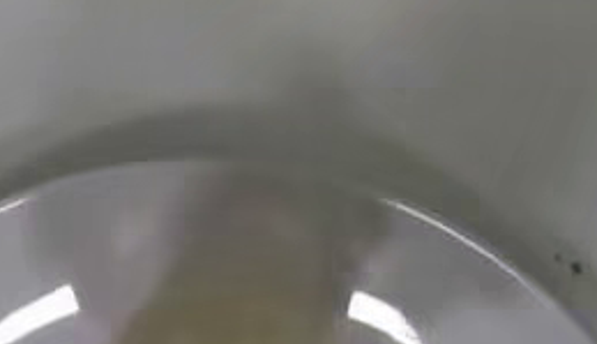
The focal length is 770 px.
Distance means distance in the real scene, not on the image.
How far do you reckon pixel x=365, y=331 is from pixel x=328, y=17? Roughly is fine.
Answer: 108 mm.
How far do you reckon pixel x=452, y=151 is from pixel x=535, y=252? Roughly is fine.
Answer: 45 mm.
How far do you reckon pixel x=503, y=335 is from pixel x=14, y=141? Roughly is fine.
Answer: 175 mm.
is pixel x=365, y=331 closer than 600 mm to the camera
Answer: Yep.
